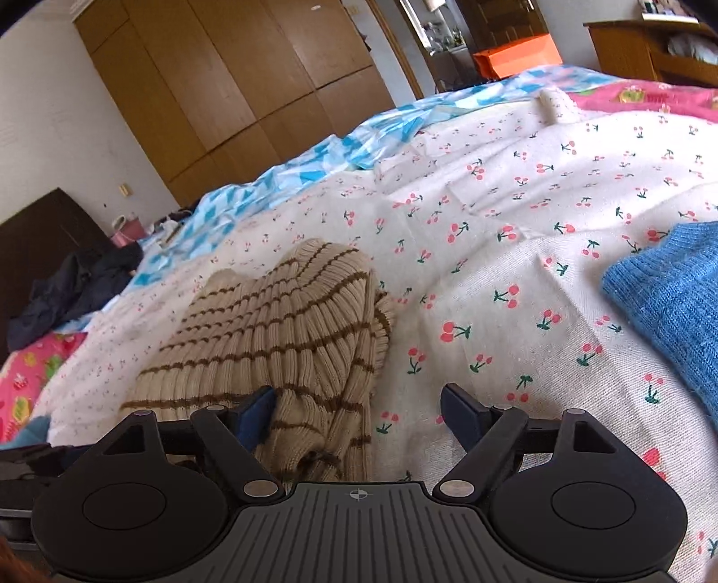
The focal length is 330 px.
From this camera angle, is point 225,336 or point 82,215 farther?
point 82,215

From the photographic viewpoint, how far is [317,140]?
1.989m

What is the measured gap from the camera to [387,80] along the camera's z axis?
1.893 m

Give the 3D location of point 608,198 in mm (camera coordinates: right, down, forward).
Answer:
(170, -76, 173)

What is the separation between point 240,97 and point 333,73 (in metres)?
0.616

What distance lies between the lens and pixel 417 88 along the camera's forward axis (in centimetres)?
224.1

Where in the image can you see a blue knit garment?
[669, 292]

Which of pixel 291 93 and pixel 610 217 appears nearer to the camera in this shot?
pixel 610 217

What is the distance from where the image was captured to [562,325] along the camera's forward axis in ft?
0.430

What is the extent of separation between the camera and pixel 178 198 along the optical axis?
2.122 meters

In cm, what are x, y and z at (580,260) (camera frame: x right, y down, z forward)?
(11.7, -2.6, 15.0)

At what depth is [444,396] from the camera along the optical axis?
0.392ft

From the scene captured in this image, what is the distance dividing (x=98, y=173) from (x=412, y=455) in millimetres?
2172

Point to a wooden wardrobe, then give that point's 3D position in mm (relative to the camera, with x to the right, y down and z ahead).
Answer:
[251, 90], at (-687, -1401, 1731)

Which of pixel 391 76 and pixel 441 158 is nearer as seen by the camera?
pixel 441 158

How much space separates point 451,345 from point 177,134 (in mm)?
2433

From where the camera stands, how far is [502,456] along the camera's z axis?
0.066 m

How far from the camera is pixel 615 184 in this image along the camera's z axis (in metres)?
0.180

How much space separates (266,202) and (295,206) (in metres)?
0.235
